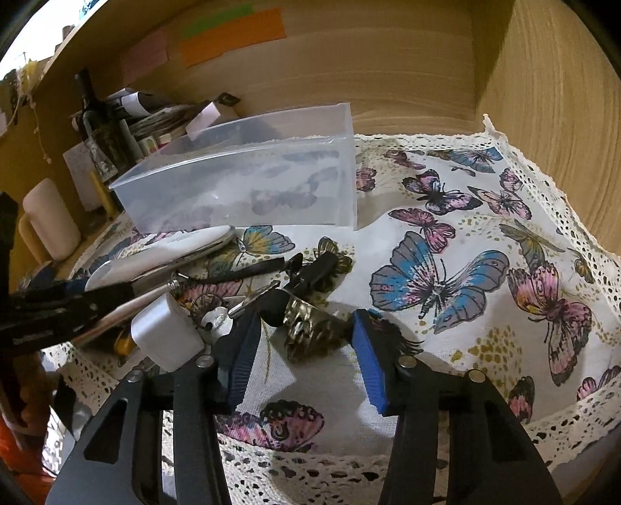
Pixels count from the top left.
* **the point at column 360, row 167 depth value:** 0.270 metres
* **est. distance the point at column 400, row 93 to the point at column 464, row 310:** 0.376 metres
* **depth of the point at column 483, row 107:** 0.262 metres
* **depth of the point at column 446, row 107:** 0.315 metres
